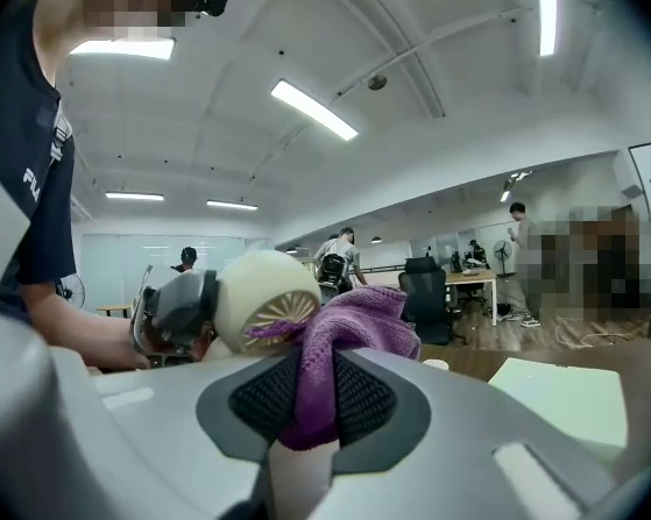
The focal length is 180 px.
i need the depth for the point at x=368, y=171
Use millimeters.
3160 mm
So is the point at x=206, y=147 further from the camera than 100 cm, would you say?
yes
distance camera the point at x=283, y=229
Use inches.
209.0 in
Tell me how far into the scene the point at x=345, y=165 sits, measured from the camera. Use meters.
3.500 m
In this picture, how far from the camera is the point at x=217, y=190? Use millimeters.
4160 mm
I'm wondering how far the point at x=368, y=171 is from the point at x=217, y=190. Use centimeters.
395.3 cm
